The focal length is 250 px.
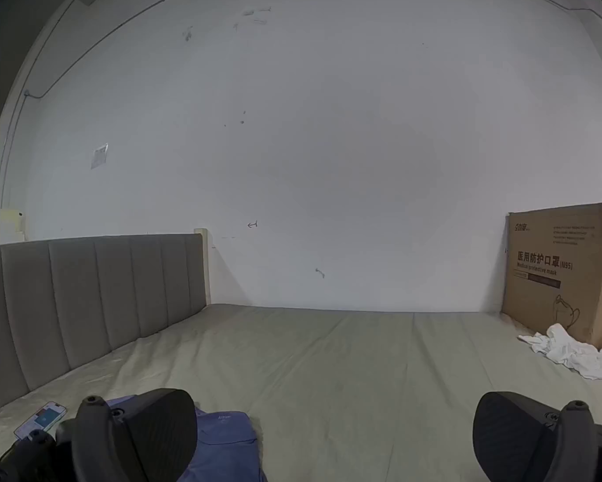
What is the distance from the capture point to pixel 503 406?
5.0cm

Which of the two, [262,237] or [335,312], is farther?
[262,237]

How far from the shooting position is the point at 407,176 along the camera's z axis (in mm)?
1054

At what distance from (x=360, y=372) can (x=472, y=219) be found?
0.909 metres

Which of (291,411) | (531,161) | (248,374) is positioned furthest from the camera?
(531,161)

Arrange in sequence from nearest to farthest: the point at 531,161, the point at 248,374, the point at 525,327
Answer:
the point at 248,374
the point at 525,327
the point at 531,161

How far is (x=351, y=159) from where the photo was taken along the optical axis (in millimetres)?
1110

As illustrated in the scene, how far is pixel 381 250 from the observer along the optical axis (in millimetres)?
1085

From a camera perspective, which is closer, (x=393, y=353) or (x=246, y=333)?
(x=393, y=353)

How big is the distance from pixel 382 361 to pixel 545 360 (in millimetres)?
510

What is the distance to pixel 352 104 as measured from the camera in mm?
1105

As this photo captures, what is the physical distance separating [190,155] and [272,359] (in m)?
1.184

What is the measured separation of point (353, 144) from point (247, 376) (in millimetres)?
1033

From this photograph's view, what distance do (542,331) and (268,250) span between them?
1.257 metres

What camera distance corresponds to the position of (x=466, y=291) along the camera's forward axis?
0.993 metres

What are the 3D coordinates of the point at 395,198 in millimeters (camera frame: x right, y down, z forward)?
(419, -202, 1068)

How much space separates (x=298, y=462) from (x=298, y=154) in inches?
45.65

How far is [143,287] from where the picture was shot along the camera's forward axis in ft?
2.610

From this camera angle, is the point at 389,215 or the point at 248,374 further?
the point at 389,215

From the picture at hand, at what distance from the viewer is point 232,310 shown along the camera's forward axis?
1112mm

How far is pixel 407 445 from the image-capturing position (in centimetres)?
27.5

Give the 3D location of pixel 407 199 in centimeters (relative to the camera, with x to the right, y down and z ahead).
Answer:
(47.3, -19.9, 105.6)

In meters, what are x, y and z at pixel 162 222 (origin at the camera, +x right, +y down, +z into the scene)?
(-0.812, -0.127, 1.337)
